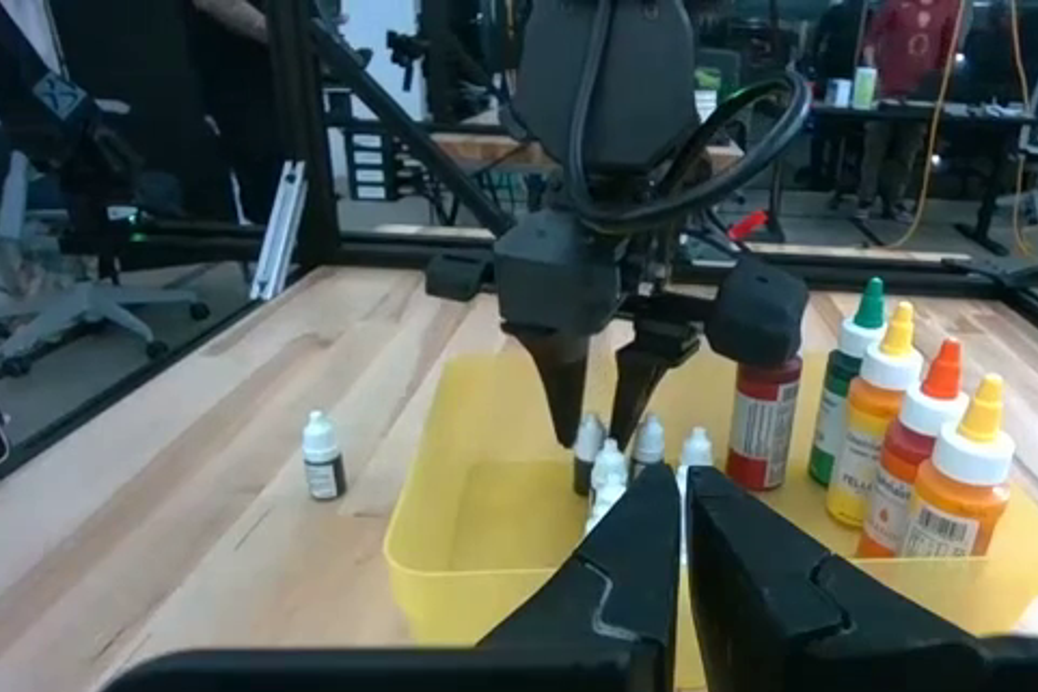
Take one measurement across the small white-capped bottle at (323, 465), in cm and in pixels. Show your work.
Real size ~ 4.7 cm
Opposite edges: (315, 413), (329, 498)
Size in pixels = sqrt((329 - 315)**2 + (498 - 413)**2) = 86 px
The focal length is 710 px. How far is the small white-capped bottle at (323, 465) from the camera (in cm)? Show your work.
Depth = focal length * real size / size in pixels = 710 * 4.7 / 86 = 38.8 cm
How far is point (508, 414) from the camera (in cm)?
40.5
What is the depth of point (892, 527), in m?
0.314
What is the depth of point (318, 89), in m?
0.686
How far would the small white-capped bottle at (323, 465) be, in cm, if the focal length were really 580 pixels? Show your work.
Depth = focal length * real size / size in pixels = 580 * 4.7 / 86 = 31.7 cm
